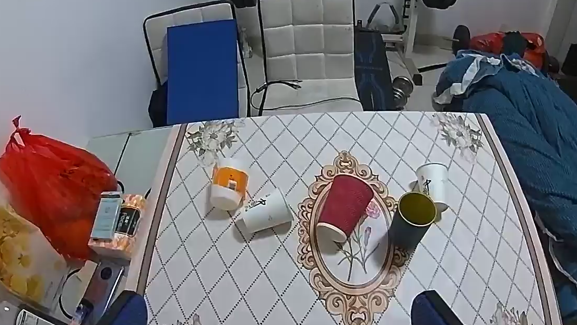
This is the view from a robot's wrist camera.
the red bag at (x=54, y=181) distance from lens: 569 mm
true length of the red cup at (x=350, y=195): 130 mm
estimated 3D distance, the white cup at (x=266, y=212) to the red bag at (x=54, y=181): 465 mm
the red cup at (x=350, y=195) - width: 76 mm
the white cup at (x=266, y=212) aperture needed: 60 mm
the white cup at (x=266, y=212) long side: 91 mm
